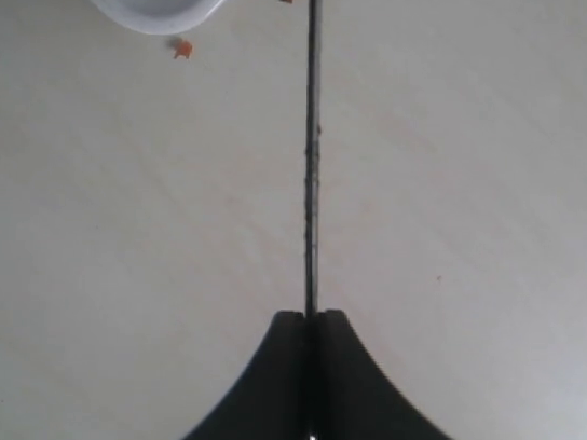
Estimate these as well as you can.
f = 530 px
How far is the surface at (99,2) from the surface at (133,178), in centimeters? No need to be exact. Reply in plain English.
Somewhere around 7 cm.

How far is the surface at (560,357) from the surface at (148,132), in centimeters? No need to be exact. Reply in plain English.
Somewhere around 21 cm.

How far is the surface at (32,303) from the surface at (426,252), in centimeters? No need to be exact. Reply in plain English.
Somewhere around 18 cm.

